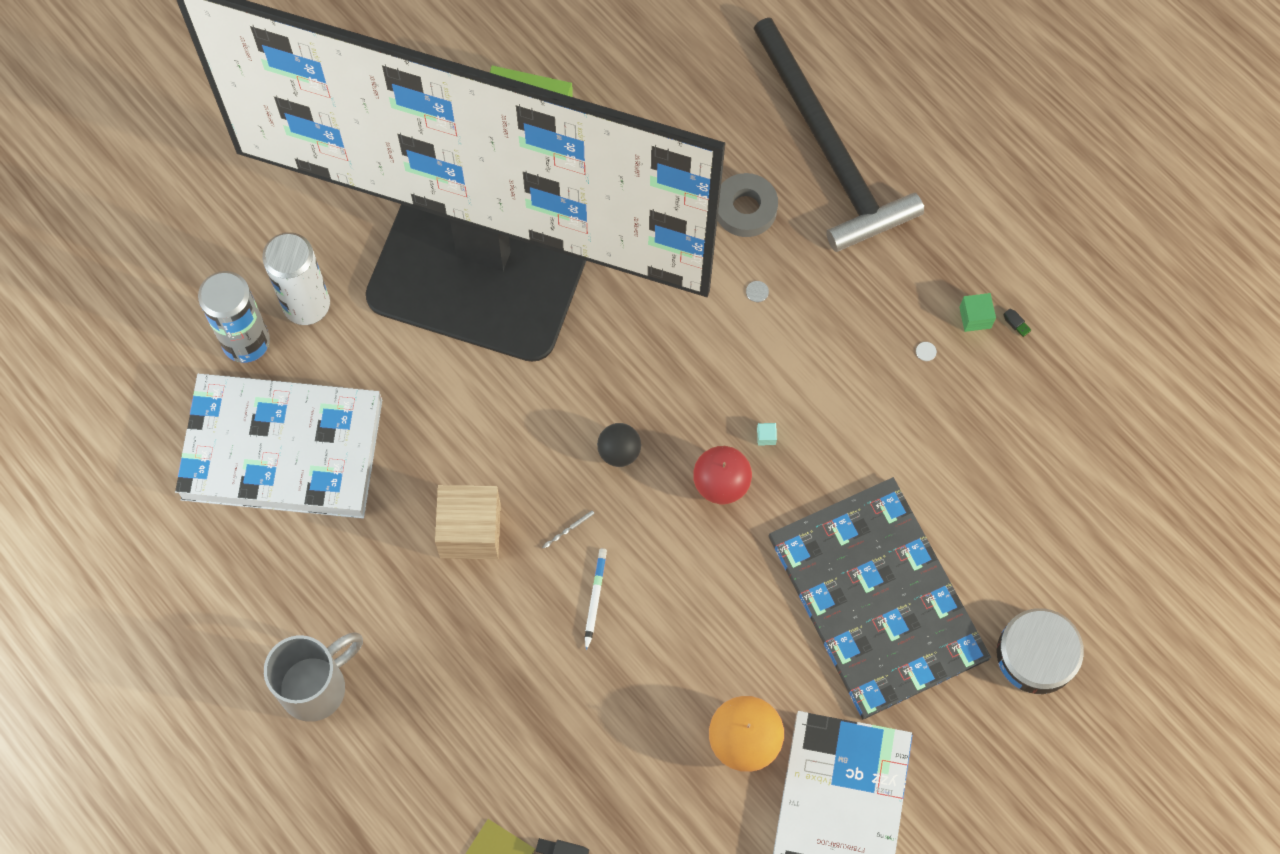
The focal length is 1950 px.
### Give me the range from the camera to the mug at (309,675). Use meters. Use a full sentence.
Seen from the camera, the mug at (309,675) lies at a depth of 2.02 metres.

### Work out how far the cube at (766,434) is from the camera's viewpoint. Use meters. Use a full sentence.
Along the camera's viewing axis, the cube at (766,434) is 2.10 metres out.

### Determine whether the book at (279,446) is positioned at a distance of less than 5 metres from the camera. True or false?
true

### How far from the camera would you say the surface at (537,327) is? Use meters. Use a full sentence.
The camera sees the surface at (537,327) at a depth of 2.15 metres.

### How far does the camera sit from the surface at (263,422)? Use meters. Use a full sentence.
The photo places the surface at (263,422) at a depth of 2.09 metres.

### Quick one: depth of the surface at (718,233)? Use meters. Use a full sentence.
Measured from the camera, the surface at (718,233) is 2.20 metres away.

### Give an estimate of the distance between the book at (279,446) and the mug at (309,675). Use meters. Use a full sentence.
The real-world distance between the book at (279,446) and the mug at (309,675) is approximately 0.25 metres.

